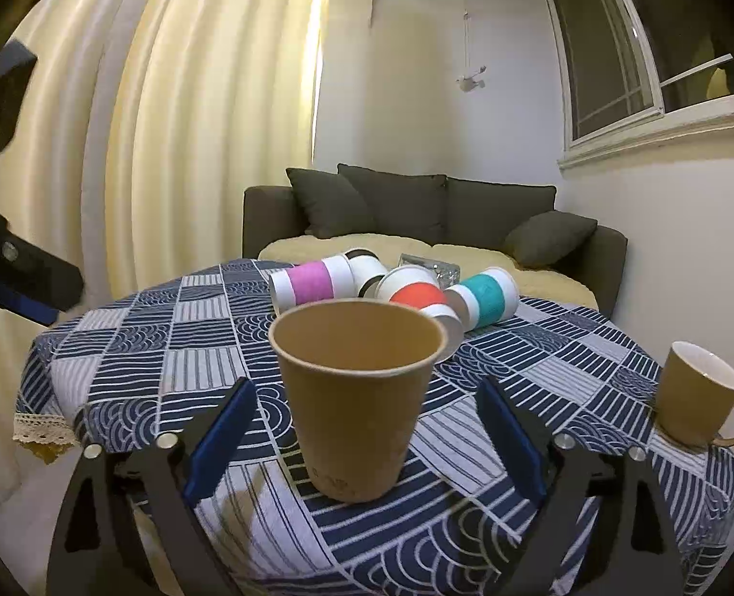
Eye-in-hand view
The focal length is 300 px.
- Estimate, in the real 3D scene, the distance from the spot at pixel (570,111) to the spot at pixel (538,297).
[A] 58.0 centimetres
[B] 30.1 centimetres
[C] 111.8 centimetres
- C
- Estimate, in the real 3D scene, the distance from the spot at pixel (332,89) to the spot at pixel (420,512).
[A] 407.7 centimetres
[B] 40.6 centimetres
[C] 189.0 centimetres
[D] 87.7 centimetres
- C
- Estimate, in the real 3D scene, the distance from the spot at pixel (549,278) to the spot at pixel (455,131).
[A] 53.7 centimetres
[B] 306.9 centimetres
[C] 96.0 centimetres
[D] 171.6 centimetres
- C
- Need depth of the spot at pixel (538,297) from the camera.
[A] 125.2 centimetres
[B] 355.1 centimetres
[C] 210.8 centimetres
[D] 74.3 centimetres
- D
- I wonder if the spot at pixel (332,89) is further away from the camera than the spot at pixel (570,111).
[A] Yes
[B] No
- A
